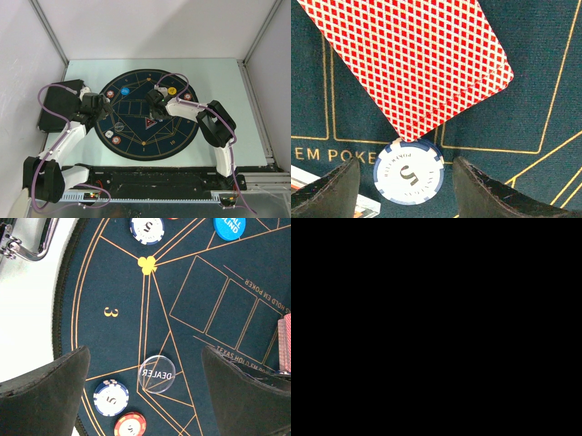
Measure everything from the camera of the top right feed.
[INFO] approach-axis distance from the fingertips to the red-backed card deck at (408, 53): 1.9 cm
